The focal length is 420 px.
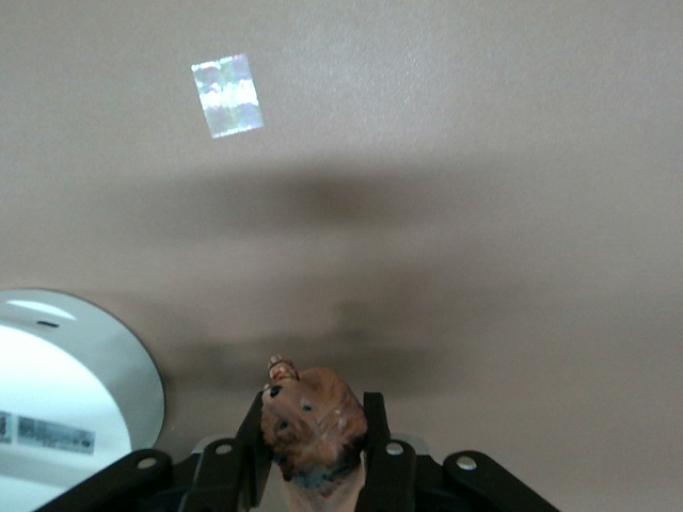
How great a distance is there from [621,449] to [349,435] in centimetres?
19.0

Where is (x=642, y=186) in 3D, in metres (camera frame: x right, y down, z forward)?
(0.137, -0.034, 0.189)

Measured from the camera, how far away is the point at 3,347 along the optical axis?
0.170m

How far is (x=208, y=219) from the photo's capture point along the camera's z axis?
190 millimetres

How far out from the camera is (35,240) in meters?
0.191

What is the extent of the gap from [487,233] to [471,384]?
0.081 metres

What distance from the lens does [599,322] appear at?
0.681 feet

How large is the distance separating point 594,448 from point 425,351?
116 millimetres

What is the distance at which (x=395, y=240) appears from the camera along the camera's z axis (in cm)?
19.4

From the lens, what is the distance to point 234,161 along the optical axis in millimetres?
182

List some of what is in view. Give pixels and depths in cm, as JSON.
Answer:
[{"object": "lion statue", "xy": [312, 427], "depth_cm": 12.8}]

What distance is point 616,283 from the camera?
0.202 m

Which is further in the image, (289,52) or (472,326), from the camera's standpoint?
(472,326)

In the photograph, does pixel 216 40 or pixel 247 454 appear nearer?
pixel 247 454

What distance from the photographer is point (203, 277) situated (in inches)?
7.77

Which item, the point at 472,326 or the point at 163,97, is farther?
the point at 472,326

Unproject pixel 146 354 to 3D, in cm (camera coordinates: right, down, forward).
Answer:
(-9.9, 4.7, 20.7)

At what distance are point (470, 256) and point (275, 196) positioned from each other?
95mm
